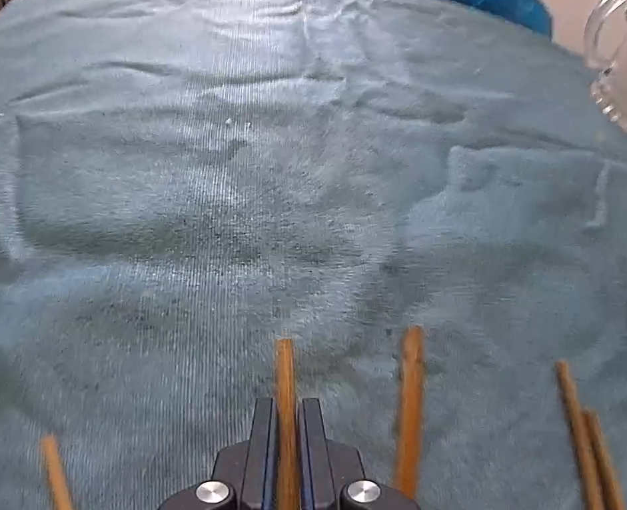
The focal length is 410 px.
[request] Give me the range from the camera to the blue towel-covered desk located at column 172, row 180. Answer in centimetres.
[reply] 17.6 cm
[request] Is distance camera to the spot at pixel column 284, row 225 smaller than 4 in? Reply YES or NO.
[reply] NO
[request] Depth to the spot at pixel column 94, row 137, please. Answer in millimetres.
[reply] 183 mm
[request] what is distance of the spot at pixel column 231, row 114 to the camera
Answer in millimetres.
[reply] 204 mm
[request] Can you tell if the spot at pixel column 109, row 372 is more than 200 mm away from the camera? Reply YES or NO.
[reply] NO
